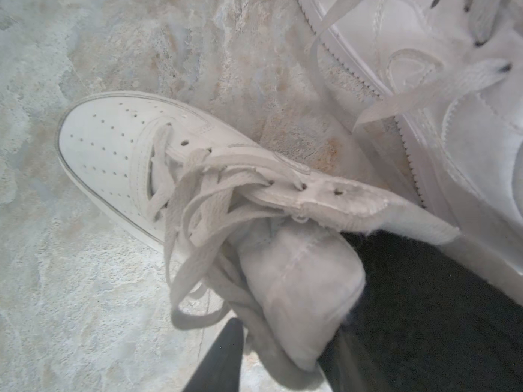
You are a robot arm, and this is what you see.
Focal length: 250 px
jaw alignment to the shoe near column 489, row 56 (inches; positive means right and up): (3, 3)
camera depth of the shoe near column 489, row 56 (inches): 3
